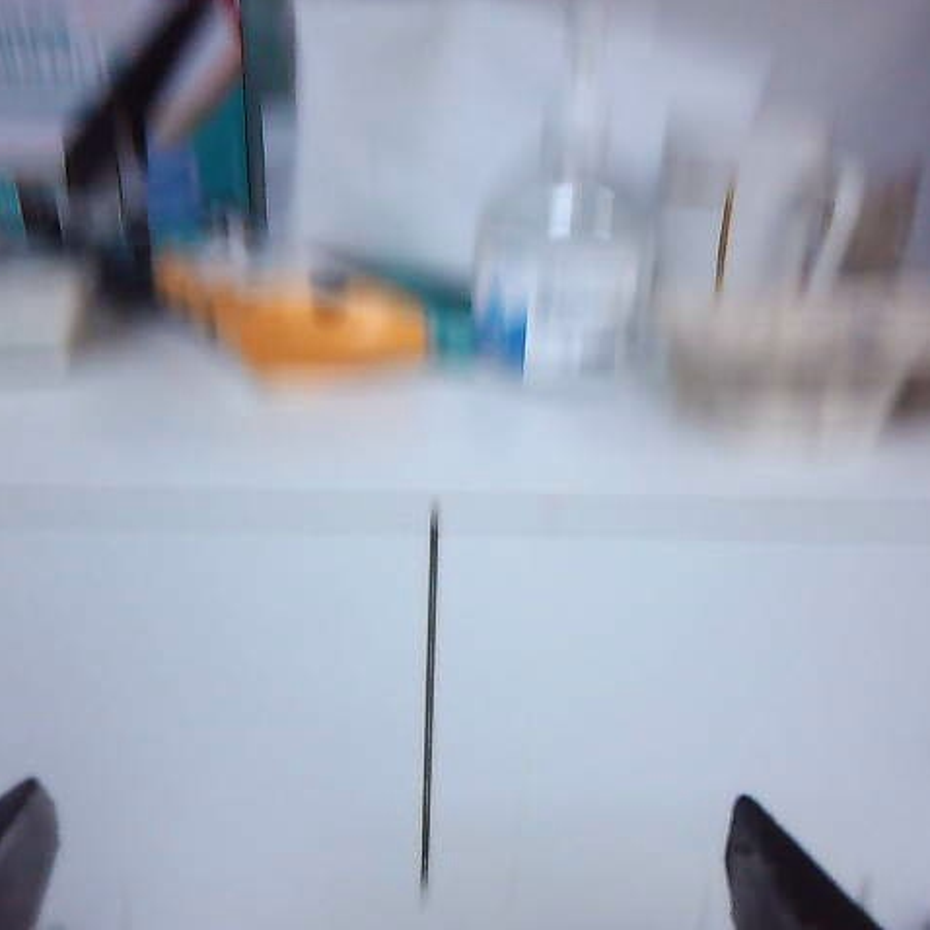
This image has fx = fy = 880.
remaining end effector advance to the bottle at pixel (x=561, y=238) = 32 centimetres
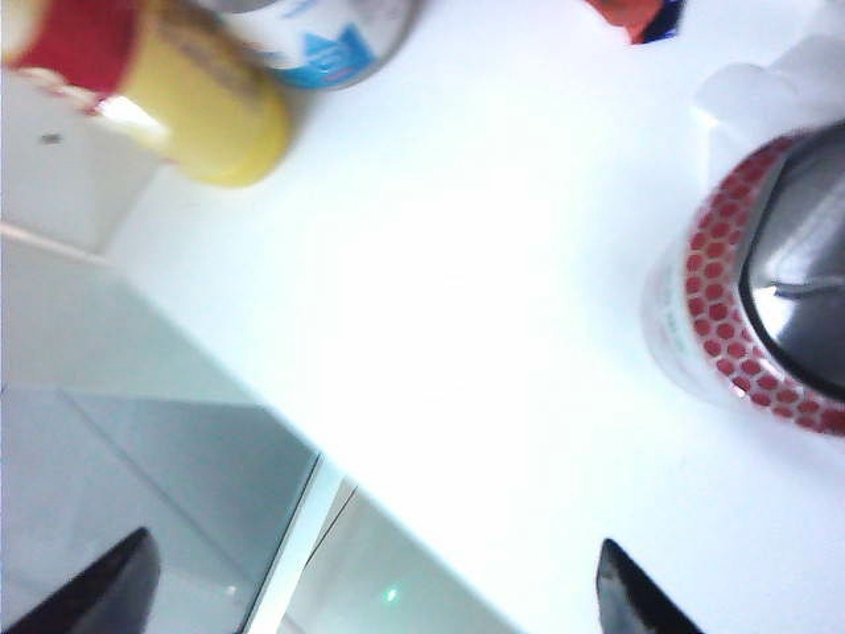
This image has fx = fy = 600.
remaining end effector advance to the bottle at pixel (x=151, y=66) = 17 centimetres
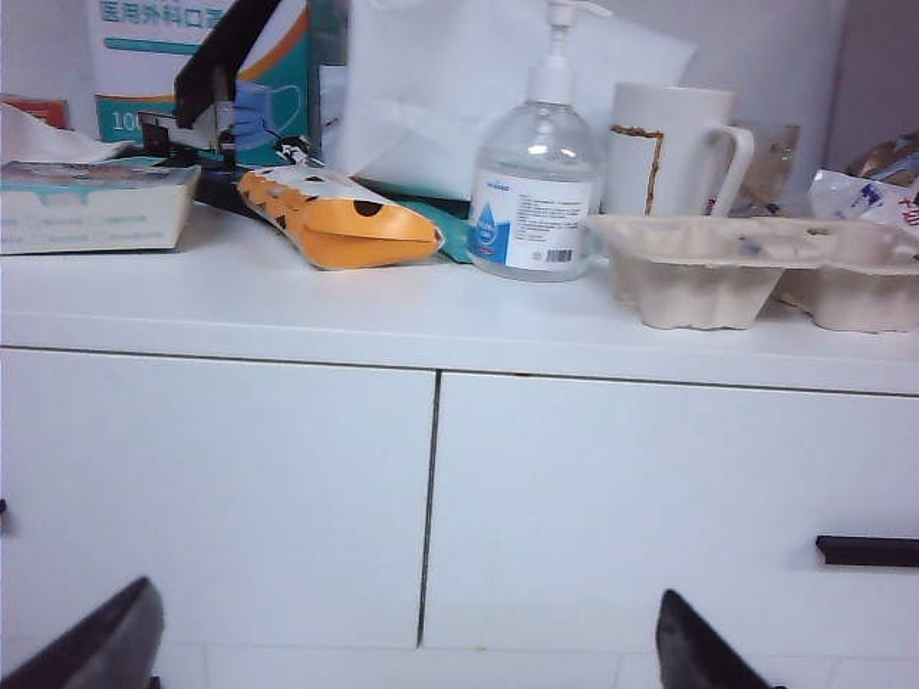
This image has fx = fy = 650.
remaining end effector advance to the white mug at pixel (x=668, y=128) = 39 centimetres
